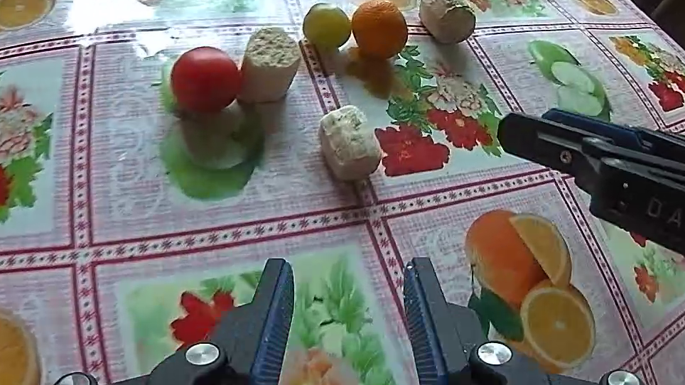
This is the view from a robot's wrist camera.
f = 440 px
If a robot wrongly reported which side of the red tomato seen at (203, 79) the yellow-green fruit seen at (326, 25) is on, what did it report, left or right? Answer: left
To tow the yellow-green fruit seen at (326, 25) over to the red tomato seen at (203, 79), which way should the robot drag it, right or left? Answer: left
